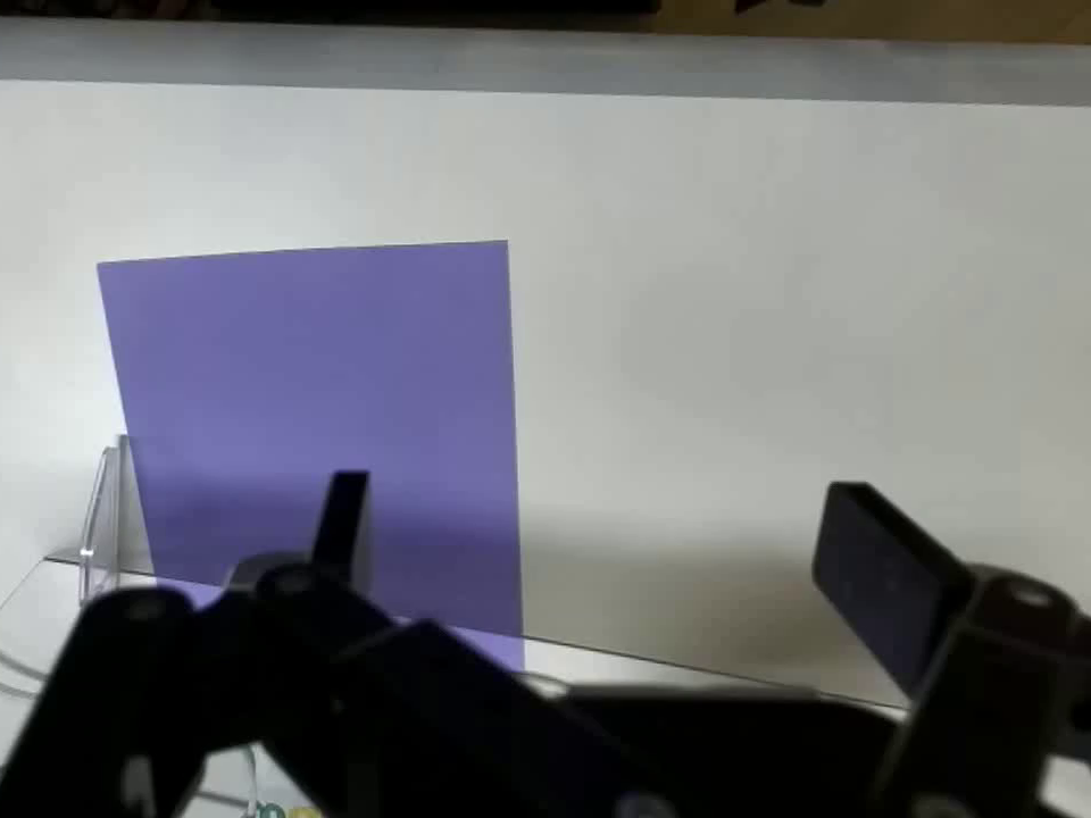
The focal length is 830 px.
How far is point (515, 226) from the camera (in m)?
0.520
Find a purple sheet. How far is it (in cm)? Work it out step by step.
Position in the image: (325, 375)
Endpoints: (134, 456), (514, 439)
Size in the image = √((514 - 134)² + (456 - 439)²) = 380 px
Actual size ≈ 25.9 cm
Depth = focal length · actual size / size in the image = 830 · 25.9 / 380 = 56.6 cm
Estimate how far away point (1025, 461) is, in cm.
57.3
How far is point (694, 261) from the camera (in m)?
0.528
